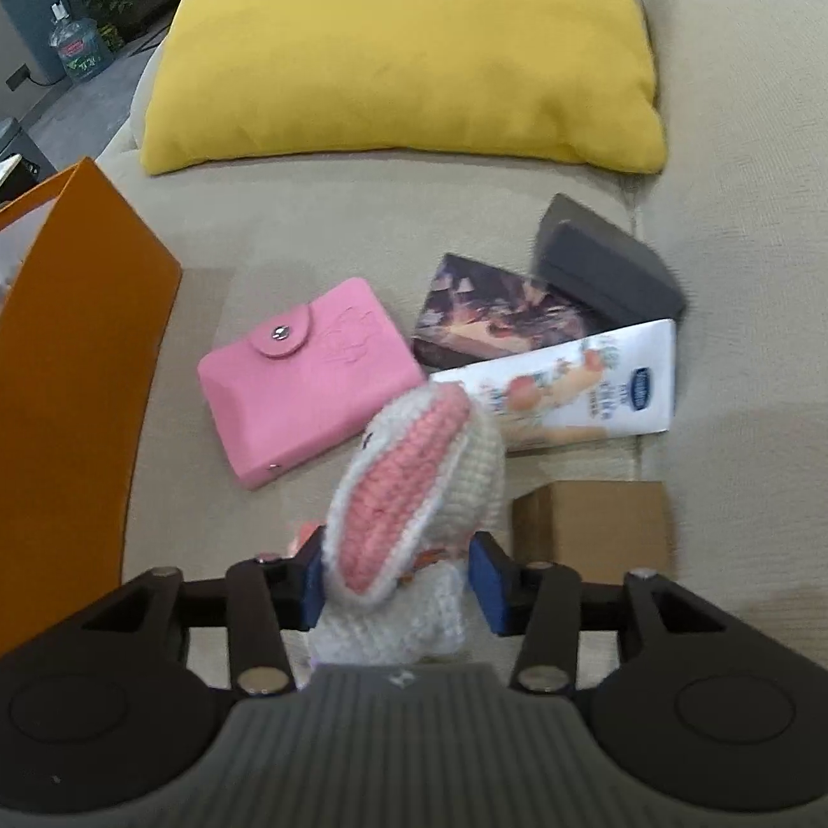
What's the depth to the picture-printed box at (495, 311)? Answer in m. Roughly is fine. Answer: 0.23 metres
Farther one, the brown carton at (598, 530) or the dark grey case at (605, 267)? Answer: the dark grey case
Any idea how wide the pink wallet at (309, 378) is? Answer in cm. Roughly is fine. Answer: 10 centimetres
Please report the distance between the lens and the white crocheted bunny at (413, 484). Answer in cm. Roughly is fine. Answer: 13 centimetres
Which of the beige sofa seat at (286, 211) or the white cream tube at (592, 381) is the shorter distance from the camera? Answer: the white cream tube
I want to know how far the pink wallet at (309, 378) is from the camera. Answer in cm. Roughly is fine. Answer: 22 centimetres
